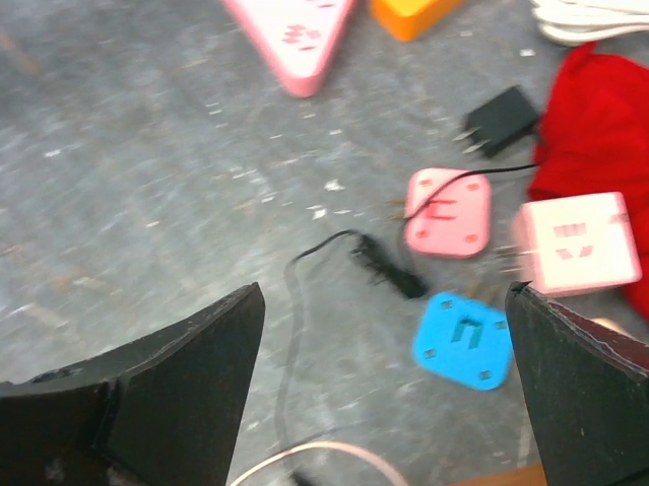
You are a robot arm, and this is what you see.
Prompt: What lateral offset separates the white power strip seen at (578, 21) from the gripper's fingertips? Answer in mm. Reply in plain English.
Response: 148 millimeters to the right or so.

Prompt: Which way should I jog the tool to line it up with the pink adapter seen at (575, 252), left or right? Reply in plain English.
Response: The pink adapter seen at (575, 252)? right.

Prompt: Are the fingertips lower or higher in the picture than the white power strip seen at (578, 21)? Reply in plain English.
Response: In the picture, the fingertips appear lower than the white power strip seen at (578, 21).

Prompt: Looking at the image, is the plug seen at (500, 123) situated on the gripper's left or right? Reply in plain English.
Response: Easy: right.

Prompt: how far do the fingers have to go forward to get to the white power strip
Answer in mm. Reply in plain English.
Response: Around 264 millimeters forward.

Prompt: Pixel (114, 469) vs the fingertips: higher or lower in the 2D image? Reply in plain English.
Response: In the 2D image, pixel (114, 469) appears lower than the fingertips.

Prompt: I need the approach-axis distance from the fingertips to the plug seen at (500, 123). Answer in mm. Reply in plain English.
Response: The plug seen at (500, 123): 197 millimeters.

